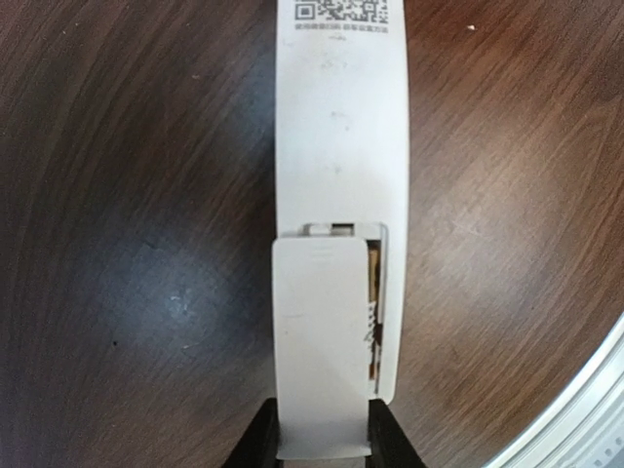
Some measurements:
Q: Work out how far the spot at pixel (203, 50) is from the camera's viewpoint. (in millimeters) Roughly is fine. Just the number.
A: 93
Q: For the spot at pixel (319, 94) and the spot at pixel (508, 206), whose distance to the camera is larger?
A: spot at pixel (508, 206)
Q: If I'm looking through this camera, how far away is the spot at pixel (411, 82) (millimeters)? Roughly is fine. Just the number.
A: 97
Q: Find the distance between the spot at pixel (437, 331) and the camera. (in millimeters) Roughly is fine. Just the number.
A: 116
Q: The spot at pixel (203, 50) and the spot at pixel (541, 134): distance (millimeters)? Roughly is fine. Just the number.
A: 127
